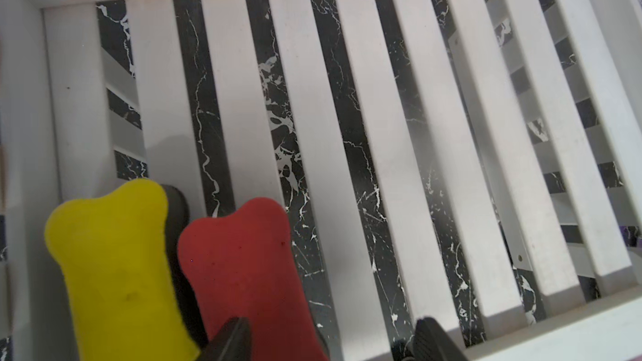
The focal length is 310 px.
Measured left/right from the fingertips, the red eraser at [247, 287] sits 3 cm left.
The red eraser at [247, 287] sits 10 cm from the camera.
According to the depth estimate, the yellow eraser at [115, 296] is 10 cm from the camera.
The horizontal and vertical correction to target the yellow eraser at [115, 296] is 7 cm left and 1 cm up.
